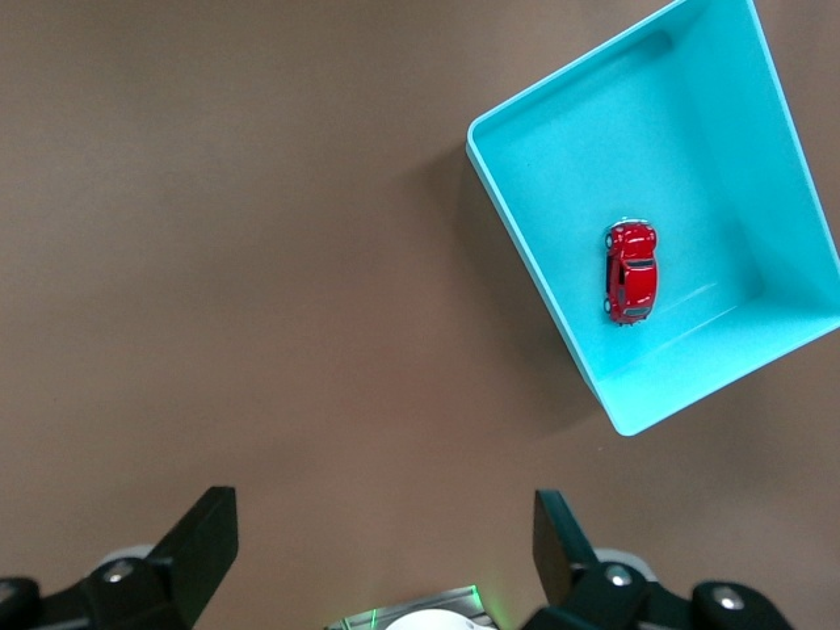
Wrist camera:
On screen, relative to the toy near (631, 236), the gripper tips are lower.
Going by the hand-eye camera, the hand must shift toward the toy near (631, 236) up.
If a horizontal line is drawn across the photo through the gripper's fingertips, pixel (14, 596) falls below it.
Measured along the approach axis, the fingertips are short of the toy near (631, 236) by 352 millimetres.
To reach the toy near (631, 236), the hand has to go right.
